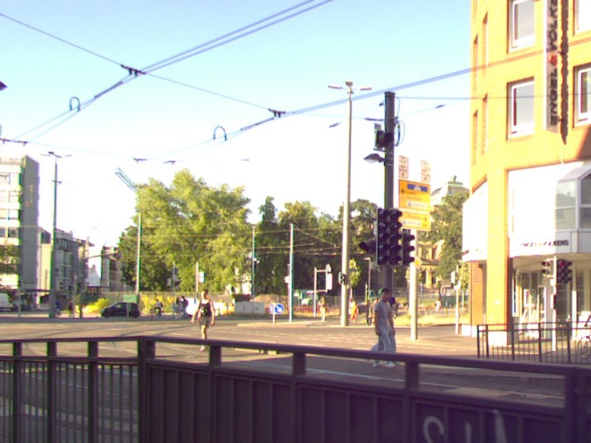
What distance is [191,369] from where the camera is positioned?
17.2 m

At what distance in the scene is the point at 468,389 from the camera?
1199 cm

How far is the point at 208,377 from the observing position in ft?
49.8

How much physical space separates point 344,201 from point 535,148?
19116 mm

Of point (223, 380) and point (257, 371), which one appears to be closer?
point (223, 380)

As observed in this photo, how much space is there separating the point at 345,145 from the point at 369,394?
32699 millimetres

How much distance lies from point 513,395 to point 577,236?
13.2 m

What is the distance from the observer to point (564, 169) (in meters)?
24.1

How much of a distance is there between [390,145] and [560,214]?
30.5ft

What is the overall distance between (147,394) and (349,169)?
105 feet

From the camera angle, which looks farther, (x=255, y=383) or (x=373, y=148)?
(x=373, y=148)

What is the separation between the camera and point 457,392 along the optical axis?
11.7m

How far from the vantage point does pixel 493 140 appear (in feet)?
86.8

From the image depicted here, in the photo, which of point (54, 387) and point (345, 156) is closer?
point (54, 387)

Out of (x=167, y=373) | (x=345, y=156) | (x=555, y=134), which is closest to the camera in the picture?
(x=167, y=373)

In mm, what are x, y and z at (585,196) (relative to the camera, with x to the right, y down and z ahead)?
(9840, -885, 22704)

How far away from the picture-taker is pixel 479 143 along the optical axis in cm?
2881

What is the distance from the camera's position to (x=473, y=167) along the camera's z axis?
30921mm

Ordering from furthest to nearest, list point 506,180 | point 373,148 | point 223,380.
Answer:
1. point 506,180
2. point 373,148
3. point 223,380

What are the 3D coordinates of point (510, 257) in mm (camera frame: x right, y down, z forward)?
(8026, 1285, 25363)

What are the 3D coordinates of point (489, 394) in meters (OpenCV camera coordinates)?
(3.23, 2.82, 11.28)

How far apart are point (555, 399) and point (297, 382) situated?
517cm

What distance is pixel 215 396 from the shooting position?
38.6 ft
